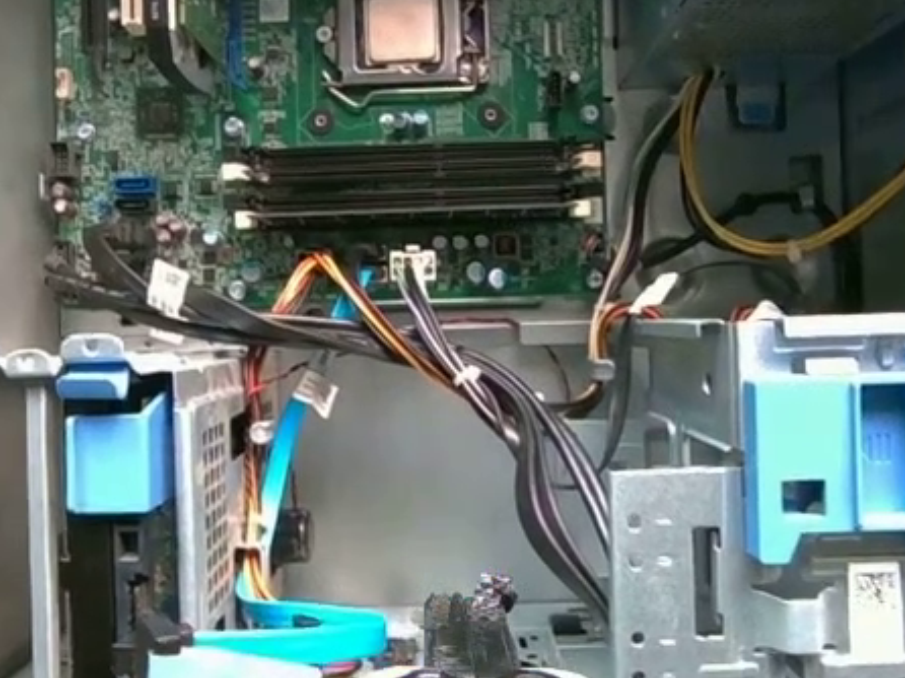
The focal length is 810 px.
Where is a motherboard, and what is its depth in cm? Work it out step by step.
Position in the image: (327, 21)
Edge pixels: (57, 61), (601, 61)
Span in pixels = 601 - 57 = 544 px
True span ≈ 24.2 cm
Distance from the camera = focal length × true span / span in pixels = 810 × 24.2 / 544 = 36.0 cm
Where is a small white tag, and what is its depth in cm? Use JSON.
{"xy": [315, 390], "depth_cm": 31.7}
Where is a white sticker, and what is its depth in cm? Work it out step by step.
Position in the image: (877, 640)
Edge pixels: (876, 563), (876, 660)
Span in pixels = 660 - 563 = 97 px
True span ≈ 2.6 cm
Distance from the camera = focal length × true span / span in pixels = 810 × 2.6 / 97 = 21.7 cm
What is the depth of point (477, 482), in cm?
37.3
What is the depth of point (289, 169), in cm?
34.7
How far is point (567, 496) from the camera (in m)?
0.280
